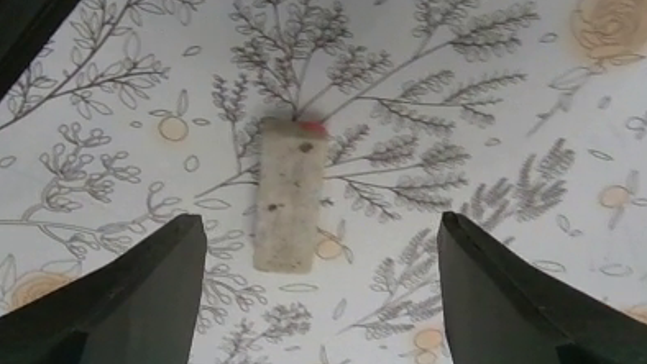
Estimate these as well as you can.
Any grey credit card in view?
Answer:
Nope
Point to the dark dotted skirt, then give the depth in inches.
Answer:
I'd need a view that shows the dark dotted skirt, and this one doesn't.
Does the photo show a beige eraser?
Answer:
Yep
